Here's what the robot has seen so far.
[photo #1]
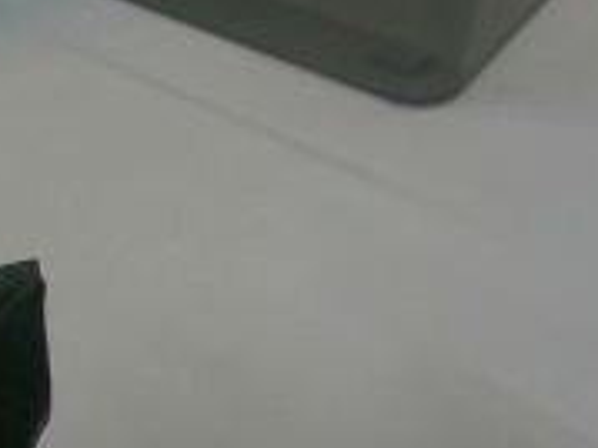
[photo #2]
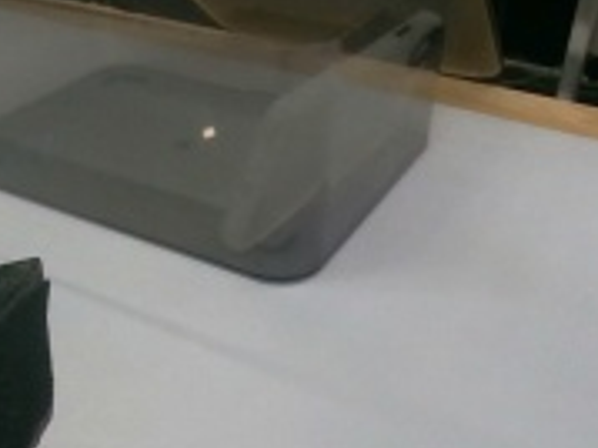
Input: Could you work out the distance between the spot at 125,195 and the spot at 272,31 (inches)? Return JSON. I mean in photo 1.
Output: {"answer_in": 3.7}
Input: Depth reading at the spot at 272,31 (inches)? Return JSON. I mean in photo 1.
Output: {"answer_in": 11.7}
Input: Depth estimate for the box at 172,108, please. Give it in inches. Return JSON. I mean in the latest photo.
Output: {"answer_in": 10.7}
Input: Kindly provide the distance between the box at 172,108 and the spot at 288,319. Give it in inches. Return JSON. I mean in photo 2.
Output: {"answer_in": 3.6}
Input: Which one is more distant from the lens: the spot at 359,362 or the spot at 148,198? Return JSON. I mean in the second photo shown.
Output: {"answer": "spot at 148,198"}
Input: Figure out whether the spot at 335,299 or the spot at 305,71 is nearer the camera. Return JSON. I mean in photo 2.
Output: {"answer": "spot at 305,71"}
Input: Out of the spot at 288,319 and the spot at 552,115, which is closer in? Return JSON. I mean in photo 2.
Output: {"answer": "spot at 288,319"}
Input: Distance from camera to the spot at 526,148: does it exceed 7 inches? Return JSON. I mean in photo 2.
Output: {"answer": true}
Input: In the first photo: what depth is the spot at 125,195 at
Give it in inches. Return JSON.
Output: {"answer_in": 9.9}
